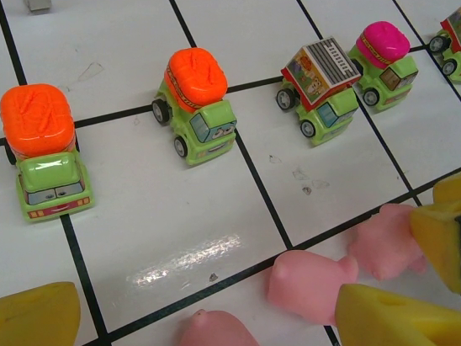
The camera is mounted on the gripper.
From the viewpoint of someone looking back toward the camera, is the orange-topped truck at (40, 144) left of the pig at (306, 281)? No
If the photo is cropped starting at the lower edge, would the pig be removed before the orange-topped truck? Yes
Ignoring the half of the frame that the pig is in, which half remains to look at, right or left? Left
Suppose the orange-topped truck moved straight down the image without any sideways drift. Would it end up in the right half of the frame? No
